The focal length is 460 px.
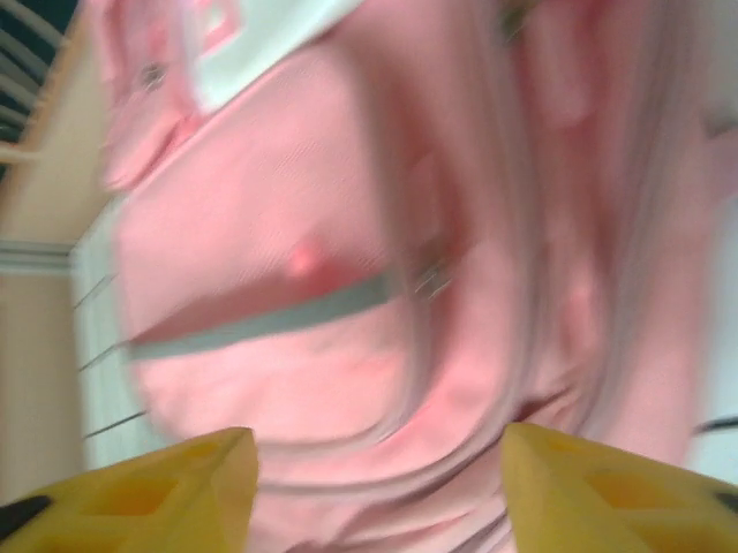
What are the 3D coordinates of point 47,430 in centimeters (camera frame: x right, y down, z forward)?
(-48.5, 22.5, 68.1)

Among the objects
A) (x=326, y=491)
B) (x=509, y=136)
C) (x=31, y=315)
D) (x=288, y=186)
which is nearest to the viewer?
(x=509, y=136)

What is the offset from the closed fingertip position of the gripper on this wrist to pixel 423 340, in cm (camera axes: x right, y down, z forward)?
(1.6, -1.5, 5.7)

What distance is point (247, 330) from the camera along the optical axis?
176mm

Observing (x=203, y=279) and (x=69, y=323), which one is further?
(x=69, y=323)

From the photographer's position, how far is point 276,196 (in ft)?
0.581

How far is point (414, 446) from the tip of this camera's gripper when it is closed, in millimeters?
81

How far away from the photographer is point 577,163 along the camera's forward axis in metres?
0.147

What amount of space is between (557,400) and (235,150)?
159 millimetres

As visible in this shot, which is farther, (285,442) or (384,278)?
(285,442)

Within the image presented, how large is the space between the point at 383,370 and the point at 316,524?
118mm

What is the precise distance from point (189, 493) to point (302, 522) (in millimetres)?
187

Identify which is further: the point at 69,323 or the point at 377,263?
the point at 69,323

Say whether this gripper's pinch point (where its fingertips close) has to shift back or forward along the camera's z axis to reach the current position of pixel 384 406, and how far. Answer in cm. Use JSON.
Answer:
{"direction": "forward", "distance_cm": 6.2}

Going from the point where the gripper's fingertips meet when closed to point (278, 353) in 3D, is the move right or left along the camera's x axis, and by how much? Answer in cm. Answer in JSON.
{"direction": "left", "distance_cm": 3.5}

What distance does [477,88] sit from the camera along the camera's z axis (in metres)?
0.144

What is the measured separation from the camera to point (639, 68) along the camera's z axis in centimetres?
14.1

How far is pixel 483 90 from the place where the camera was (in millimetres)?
143

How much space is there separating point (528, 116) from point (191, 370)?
173 millimetres

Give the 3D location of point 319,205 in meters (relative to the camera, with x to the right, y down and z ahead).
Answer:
(-0.017, -0.027, 0.161)

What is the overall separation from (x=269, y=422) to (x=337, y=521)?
0.218ft

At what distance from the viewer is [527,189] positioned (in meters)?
0.145

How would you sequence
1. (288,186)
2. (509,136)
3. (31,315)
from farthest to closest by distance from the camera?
(31,315), (288,186), (509,136)

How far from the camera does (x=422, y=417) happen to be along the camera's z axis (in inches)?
6.43

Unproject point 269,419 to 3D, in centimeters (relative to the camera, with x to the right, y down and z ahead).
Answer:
(-4.0, 5.6, 18.3)

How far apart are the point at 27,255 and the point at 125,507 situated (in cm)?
84.8

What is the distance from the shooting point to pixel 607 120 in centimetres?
14.4
